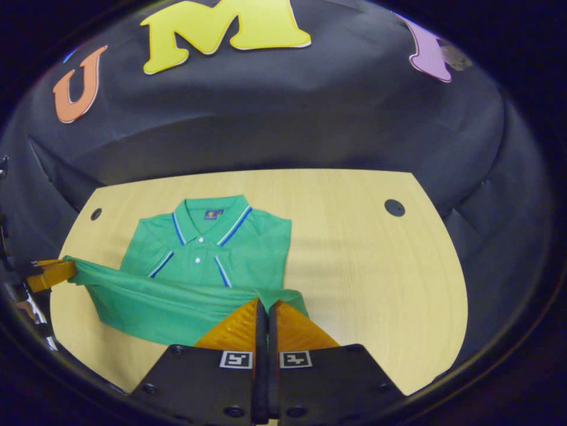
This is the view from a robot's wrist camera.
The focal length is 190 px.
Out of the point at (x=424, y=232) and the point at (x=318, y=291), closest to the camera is the point at (x=318, y=291).
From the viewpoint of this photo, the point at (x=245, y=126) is 36cm away.
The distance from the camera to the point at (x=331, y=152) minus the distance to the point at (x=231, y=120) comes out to 9cm.
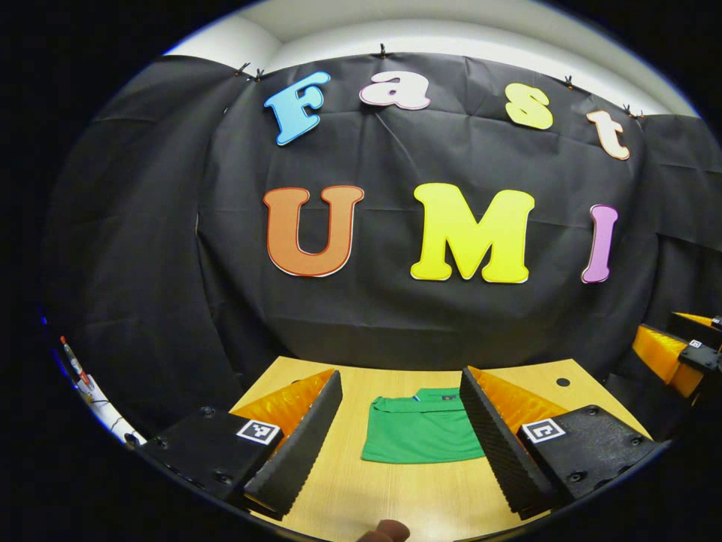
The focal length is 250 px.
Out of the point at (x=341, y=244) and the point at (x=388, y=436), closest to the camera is the point at (x=388, y=436).
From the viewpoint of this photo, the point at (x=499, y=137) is 51cm away.
